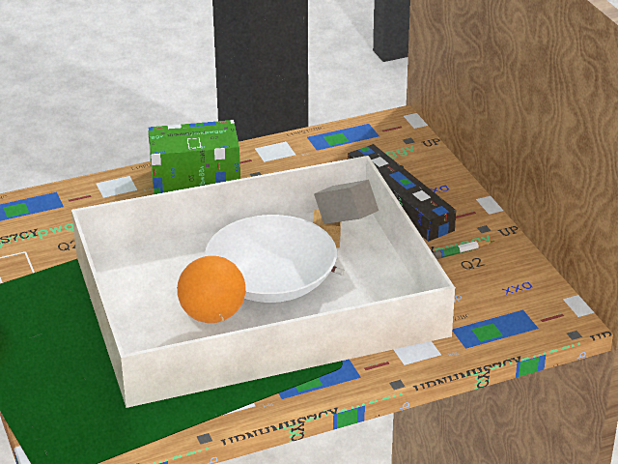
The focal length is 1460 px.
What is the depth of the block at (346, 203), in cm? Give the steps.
Real span ≈ 4.6 cm
Endpoints: (340, 185), (352, 220)
Span in the image = √((352 − 340)² + (220 − 185)²) = 37 px
Depth = focal length × real span ÷ span in the image = 1460 × 4.6 ÷ 37 = 181.5 cm
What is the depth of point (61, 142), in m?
3.578
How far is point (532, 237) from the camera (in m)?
1.916
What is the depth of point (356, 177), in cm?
196.1
